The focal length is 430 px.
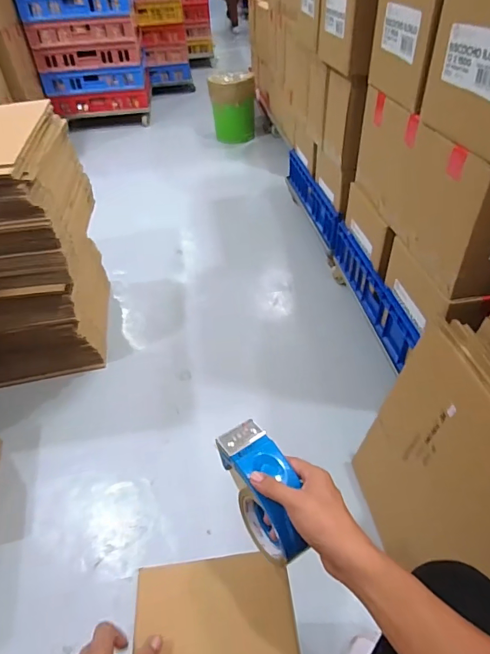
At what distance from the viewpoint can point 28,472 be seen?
113.2cm

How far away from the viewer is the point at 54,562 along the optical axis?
0.946 m

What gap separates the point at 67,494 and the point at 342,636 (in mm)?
697

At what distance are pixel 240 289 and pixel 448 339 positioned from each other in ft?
3.449

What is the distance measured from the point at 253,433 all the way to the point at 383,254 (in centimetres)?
81.2

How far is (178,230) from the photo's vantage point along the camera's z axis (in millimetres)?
2028

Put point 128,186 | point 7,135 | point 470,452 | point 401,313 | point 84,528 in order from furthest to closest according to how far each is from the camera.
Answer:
point 128,186 > point 7,135 > point 401,313 > point 84,528 > point 470,452

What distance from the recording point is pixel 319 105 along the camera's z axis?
1.509m

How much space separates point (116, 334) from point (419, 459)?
42.14 inches

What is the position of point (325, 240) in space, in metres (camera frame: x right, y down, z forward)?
(0.304, -0.326, 1.631)

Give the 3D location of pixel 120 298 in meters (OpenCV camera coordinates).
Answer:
(-0.470, -0.107, 1.631)

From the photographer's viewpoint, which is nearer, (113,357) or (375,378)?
(375,378)

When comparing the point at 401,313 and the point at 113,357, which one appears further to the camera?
the point at 113,357

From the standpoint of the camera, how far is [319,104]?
59.32 inches

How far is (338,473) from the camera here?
1066 mm

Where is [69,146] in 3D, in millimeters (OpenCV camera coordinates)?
(-517, -530, 1270)

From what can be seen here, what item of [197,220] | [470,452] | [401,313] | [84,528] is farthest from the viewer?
[197,220]

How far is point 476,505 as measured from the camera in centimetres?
67.3

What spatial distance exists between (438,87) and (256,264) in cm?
104.6

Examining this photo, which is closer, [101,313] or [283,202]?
[101,313]

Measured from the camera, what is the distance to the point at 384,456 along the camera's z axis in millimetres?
895

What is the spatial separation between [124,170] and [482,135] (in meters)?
2.171

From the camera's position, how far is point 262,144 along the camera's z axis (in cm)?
261.0
